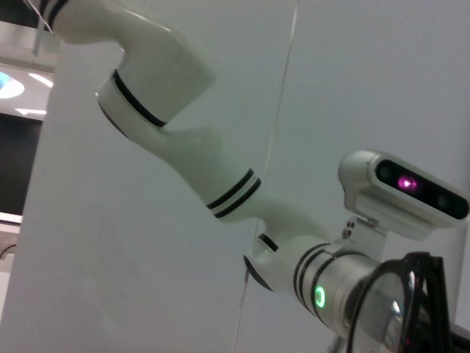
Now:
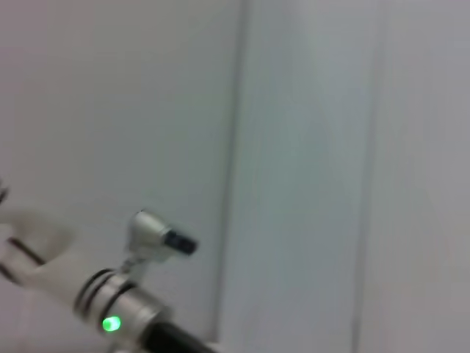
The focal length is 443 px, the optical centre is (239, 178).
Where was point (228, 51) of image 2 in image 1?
[456, 72]
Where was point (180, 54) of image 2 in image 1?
[398, 77]
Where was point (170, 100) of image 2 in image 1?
[383, 126]
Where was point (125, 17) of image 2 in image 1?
[342, 40]
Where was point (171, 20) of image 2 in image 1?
[391, 42]
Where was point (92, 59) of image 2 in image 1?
[306, 83]
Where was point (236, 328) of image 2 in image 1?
out of view
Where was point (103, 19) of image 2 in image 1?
[321, 43]
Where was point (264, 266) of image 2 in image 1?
out of view
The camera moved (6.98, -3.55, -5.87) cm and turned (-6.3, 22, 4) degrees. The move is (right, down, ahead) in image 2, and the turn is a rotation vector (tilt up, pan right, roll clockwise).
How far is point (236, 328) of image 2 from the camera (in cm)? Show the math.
In image 1: out of view, so can't triangulate
Estimated depth ≈ 89.0 cm
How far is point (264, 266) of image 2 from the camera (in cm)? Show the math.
In image 1: out of view, so can't triangulate
Estimated depth ≈ 84.6 cm
